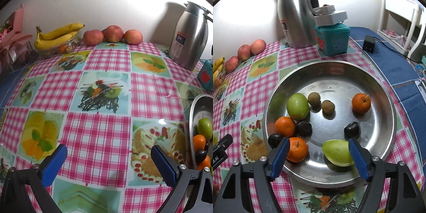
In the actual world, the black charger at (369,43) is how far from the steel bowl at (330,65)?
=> Around 16.7 cm, point to point.
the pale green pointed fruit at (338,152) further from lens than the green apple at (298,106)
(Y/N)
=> N
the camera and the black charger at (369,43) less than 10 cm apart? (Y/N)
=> N
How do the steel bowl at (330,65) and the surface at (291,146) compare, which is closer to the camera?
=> It's the surface at (291,146).
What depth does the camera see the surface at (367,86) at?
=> 18.3 cm.
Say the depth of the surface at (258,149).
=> The surface at (258,149) sits about 16.1 cm away.
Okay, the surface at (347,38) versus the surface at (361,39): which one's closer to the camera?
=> Closer: the surface at (347,38)
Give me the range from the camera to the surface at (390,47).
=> About 27.9 cm from the camera.
